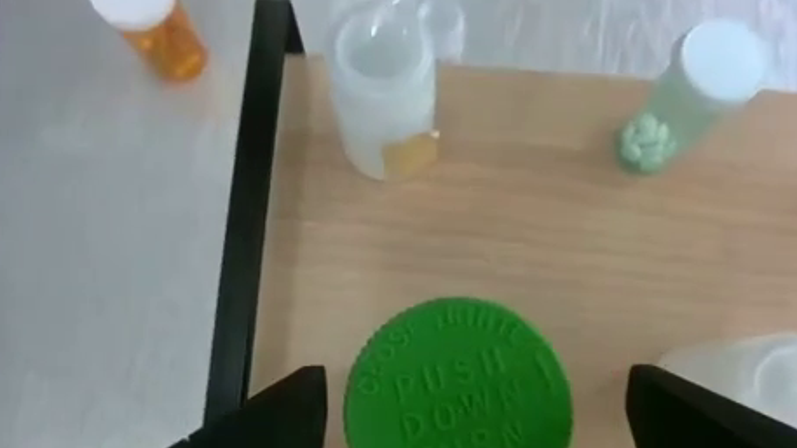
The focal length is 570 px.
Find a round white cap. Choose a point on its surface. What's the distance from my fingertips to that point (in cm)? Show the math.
Where the fingertips would meet: pixel (493, 395), depth ≈ 10.9 cm
Round white cap: pixel (722, 49), depth ≈ 15.9 cm
Forward = object depth - fingertip depth = 15.9 - 10.9 = 5.0 cm
Right of the fingertips ≈ 7.0 cm
Down from the fingertips ≈ -8.9 cm
Straight-line distance = √(forward² + right² + down²) = √(5.0² + 7.0² + (-8.9)²) = 12.4 cm
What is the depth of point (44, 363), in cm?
33.9
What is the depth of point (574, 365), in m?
0.203
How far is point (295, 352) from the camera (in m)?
0.199
